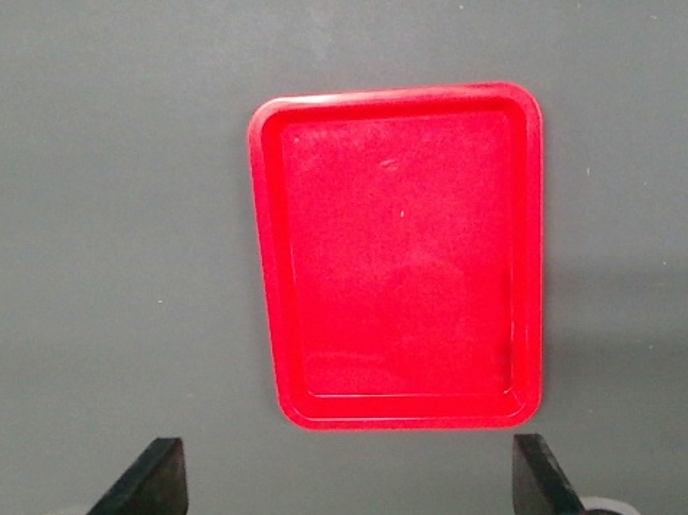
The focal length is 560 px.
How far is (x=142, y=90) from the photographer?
1.821ft

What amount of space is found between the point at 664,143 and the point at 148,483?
51.5cm

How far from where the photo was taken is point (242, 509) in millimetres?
652

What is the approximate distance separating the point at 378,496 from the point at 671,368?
0.338 m

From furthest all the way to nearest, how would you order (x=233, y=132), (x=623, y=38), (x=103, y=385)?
(x=103, y=385), (x=233, y=132), (x=623, y=38)

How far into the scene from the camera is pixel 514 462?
0.145m

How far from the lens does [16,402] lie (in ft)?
2.176

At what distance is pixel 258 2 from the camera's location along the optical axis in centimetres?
51.9

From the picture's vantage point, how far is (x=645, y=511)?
0.574m

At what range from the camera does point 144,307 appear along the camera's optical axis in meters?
0.610

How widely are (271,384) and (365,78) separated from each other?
0.329 meters

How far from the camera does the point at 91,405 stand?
64.9 centimetres

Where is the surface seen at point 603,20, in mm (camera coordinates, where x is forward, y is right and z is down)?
(474, 227, -208)

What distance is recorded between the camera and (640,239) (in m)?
0.512

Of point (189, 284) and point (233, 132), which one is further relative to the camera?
point (189, 284)

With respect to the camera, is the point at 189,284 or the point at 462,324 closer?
the point at 462,324

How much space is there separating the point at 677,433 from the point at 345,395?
346 millimetres

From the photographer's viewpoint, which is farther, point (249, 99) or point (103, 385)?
point (103, 385)

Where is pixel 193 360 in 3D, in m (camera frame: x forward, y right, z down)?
(0.616, -0.161, 0.111)

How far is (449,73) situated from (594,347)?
304mm

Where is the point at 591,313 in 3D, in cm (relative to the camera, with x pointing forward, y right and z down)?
(53.5, 24.4, 5.5)

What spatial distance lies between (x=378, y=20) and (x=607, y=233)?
11.44 inches

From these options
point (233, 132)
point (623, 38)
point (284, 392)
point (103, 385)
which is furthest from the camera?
point (103, 385)
